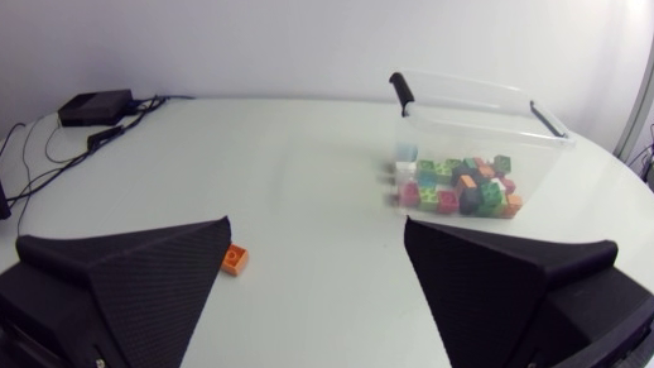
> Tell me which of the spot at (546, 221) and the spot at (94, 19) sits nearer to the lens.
The spot at (546, 221)
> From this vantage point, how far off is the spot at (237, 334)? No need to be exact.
Around 280 mm
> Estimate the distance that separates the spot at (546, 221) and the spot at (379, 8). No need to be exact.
Around 595 mm
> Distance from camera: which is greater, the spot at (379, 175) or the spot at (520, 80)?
The spot at (520, 80)
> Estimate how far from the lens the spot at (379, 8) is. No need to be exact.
Around 582 mm
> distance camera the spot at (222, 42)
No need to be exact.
Around 623 mm
